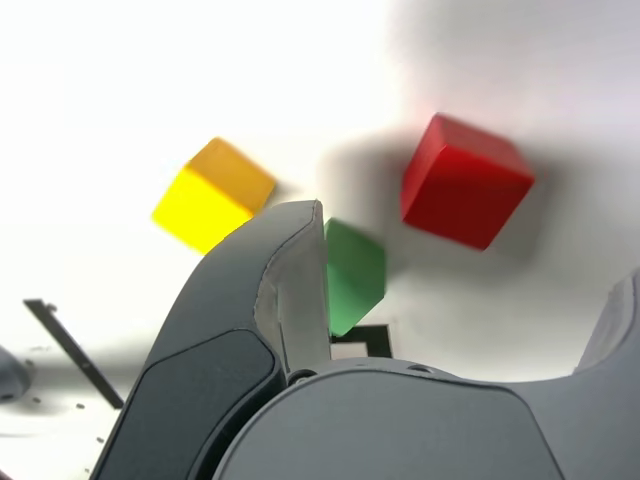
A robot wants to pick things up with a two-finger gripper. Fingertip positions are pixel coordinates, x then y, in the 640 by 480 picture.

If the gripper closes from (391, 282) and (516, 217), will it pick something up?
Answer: No

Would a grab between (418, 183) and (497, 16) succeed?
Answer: No

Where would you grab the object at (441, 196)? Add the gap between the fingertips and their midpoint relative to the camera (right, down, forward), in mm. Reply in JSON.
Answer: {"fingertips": [[393, 216], [533, 120]], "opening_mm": 76, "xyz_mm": [67, -32, 186]}

